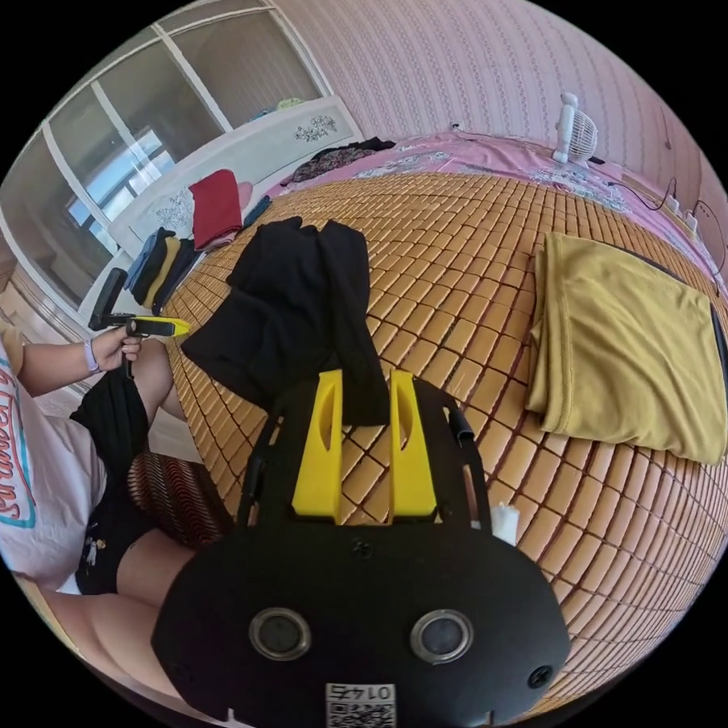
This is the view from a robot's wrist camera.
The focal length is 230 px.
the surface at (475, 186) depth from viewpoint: 0.491 metres
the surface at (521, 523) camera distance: 0.145 metres
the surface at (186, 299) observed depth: 0.753 metres
